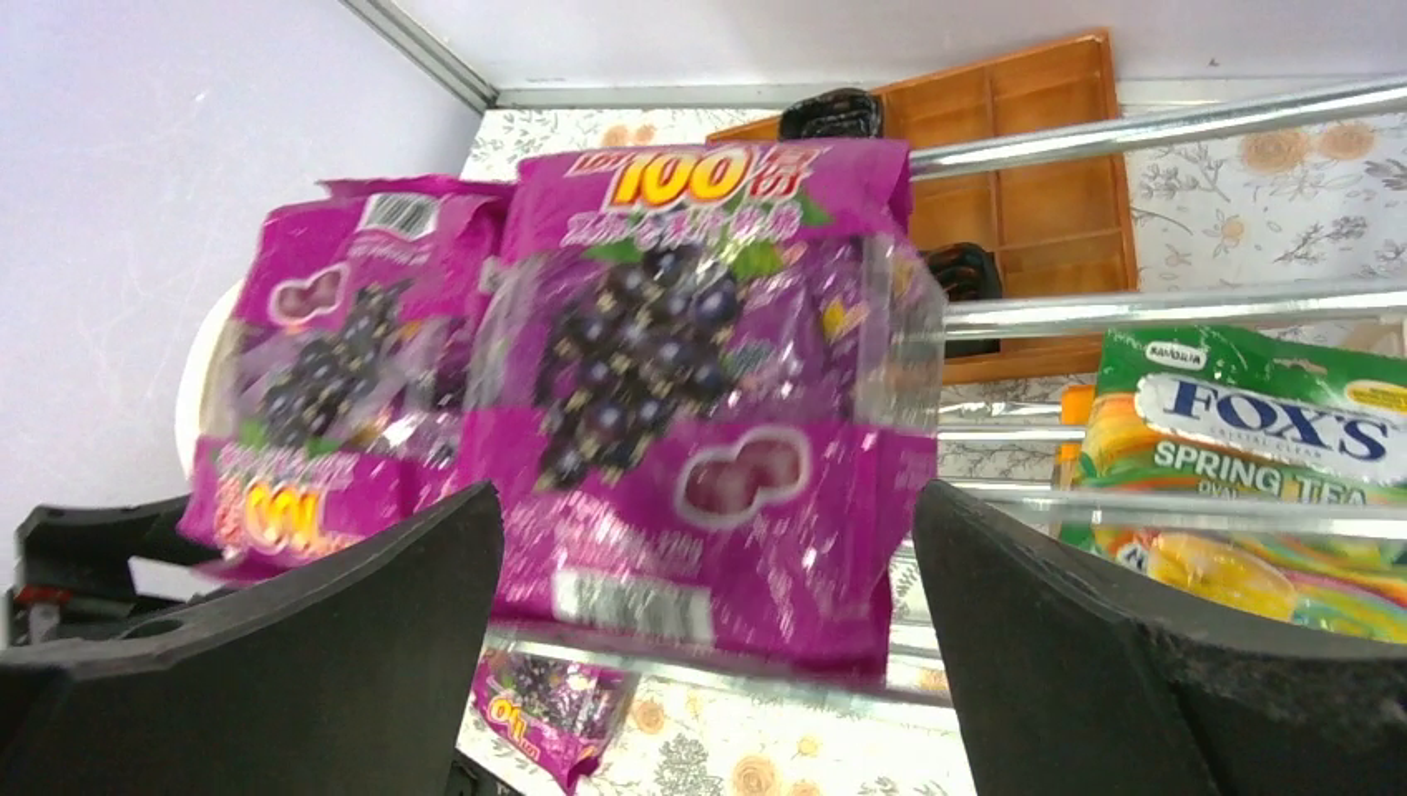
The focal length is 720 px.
> On a crowded shelf, which would be easier to squeeze into a gap, the magenta candy bag at (710, 335) or the barcode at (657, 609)?
the barcode
> Could the robot's hand more easily wrap fully around the barcode than around the magenta candy bag at (710, 335)?
yes
